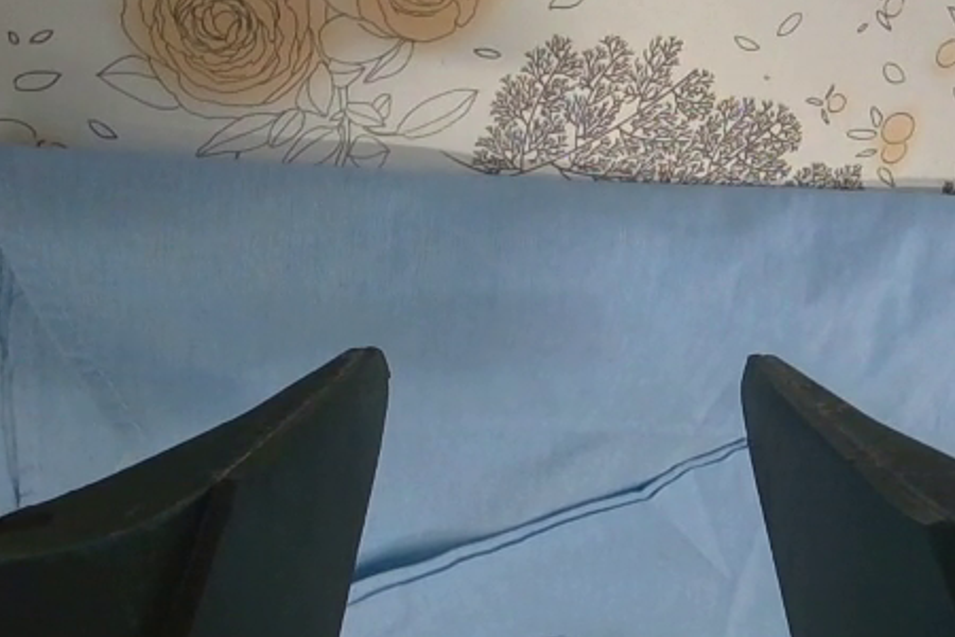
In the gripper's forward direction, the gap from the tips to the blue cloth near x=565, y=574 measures 0.018 m.
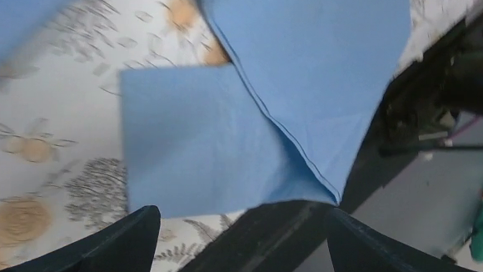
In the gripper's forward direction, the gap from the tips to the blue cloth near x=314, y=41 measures 0.126 m.
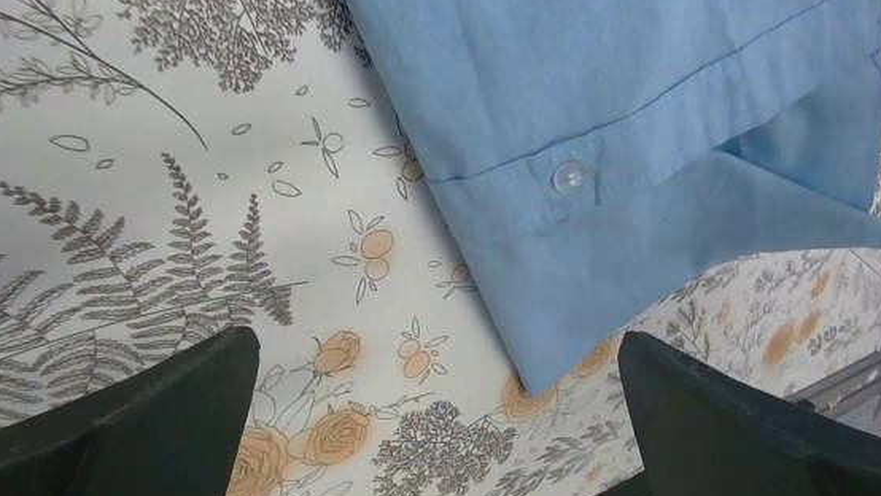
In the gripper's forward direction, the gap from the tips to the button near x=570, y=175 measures 0.074 m.
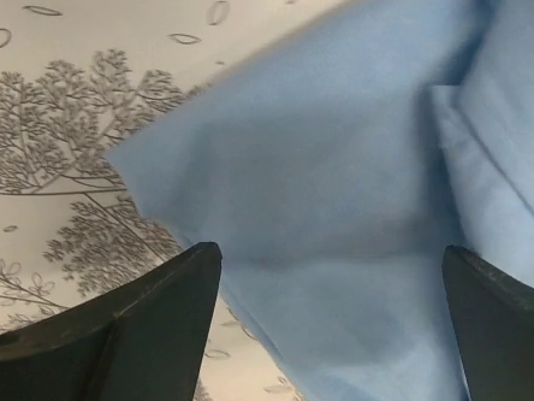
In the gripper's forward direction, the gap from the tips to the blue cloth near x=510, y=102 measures 0.017 m.
